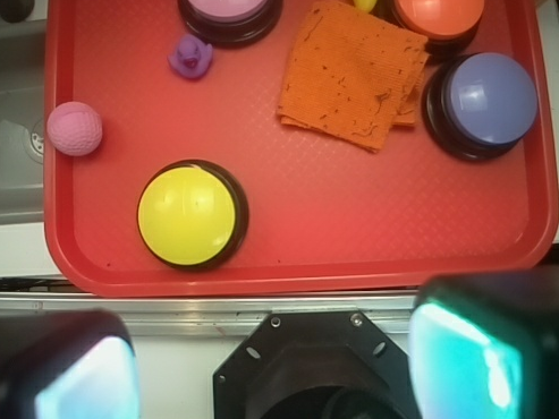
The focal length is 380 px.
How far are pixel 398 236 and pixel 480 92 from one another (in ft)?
0.414

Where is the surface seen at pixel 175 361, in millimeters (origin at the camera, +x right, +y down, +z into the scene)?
(-83, 121, 296)

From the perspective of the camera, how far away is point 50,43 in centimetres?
29.5

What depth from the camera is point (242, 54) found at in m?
0.305

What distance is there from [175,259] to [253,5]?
19.9cm

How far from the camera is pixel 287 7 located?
1.006 ft

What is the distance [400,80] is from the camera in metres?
0.275

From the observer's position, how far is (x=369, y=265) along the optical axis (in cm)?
29.6

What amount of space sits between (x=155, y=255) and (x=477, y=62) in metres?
0.284

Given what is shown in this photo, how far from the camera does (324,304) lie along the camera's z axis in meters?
0.293

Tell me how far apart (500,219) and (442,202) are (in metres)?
0.051

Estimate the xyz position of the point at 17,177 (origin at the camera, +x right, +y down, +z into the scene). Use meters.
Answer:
(-0.240, -0.029, 0.330)

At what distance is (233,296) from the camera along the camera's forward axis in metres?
0.297

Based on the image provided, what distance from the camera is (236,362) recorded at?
0.895ft

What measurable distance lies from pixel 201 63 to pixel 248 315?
7.96 inches

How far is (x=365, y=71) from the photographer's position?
0.924ft

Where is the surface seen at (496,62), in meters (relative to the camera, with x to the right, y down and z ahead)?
(0.167, -0.113, 0.276)

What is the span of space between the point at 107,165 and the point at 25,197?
8.8cm
